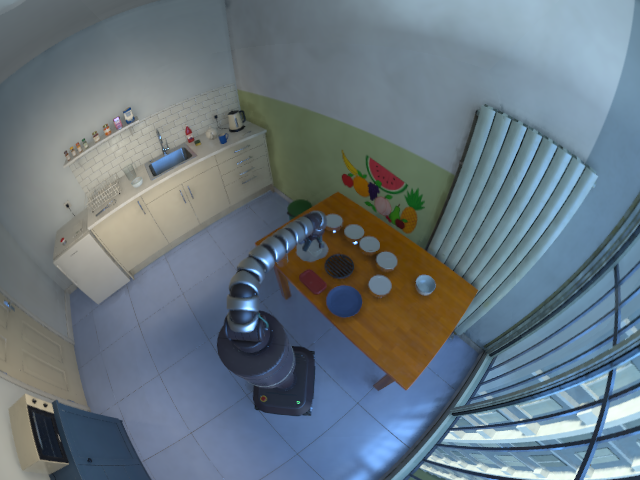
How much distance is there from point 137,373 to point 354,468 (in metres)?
2.00

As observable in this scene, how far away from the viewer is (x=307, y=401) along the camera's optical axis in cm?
147.9

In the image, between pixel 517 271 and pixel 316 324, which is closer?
pixel 517 271

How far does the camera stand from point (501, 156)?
0.89 metres

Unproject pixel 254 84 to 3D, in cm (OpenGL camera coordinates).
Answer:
(-68.3, 162.2, -221.5)

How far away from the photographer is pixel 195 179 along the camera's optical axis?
230.1cm

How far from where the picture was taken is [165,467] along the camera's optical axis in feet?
3.71

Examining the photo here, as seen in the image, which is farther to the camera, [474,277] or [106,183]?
[106,183]

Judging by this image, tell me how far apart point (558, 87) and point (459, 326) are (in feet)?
5.76

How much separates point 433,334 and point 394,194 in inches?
38.42

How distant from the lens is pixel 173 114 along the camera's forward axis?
2181 millimetres

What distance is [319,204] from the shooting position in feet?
6.26

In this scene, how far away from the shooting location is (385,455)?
1.31 metres

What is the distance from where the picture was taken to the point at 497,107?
844mm

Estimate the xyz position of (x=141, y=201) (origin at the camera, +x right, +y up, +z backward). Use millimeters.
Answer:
(-1715, 370, -1973)

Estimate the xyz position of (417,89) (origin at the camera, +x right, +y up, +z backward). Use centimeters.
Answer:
(52.5, 81.0, -111.4)

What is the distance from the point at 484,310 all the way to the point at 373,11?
1.99 meters

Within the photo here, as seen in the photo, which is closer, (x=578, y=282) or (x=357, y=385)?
(x=578, y=282)

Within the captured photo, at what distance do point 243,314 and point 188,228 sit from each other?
217.8 centimetres

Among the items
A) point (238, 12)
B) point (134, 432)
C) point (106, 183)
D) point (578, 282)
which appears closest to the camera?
point (578, 282)

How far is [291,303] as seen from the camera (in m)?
2.18

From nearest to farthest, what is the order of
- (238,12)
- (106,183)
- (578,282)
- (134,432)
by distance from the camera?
(578,282) → (134,432) → (238,12) → (106,183)

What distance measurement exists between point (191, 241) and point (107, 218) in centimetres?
106.6
